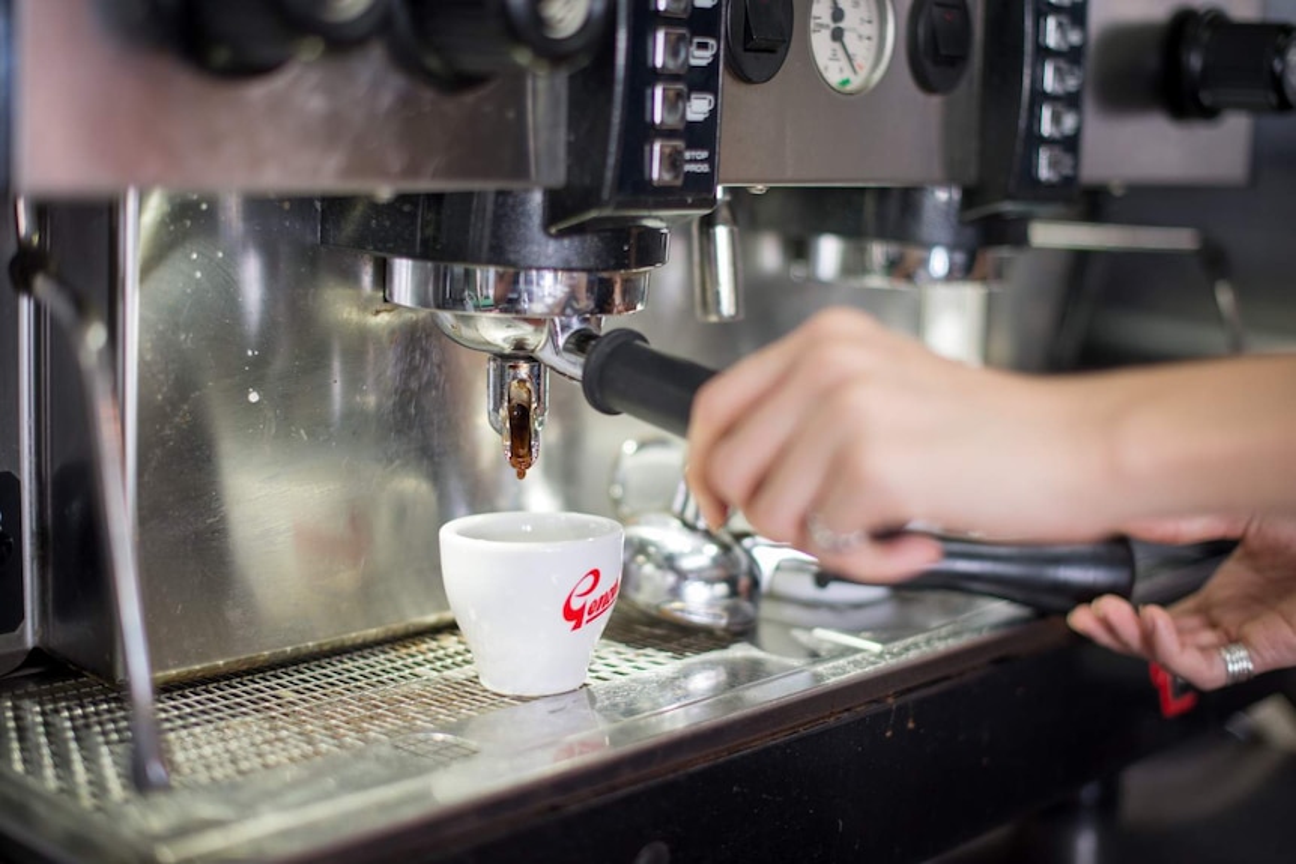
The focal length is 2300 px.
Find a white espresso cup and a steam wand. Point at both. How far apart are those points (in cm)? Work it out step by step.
White espresso cup: at (531, 594), depth ≈ 83.3 cm
Steam wand: at (109, 487), depth ≈ 69.5 cm
Offset in the image plane ≈ 12.8 cm
Depth offset = 83.3 - 69.5 = 13.8 cm
Total distance = √(offset in the image plane² + depth offset²) = √(12.8² + 13.8²) = 18.8 cm
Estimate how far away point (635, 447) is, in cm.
101.5
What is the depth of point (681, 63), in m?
0.780
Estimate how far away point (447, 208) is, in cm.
79.2
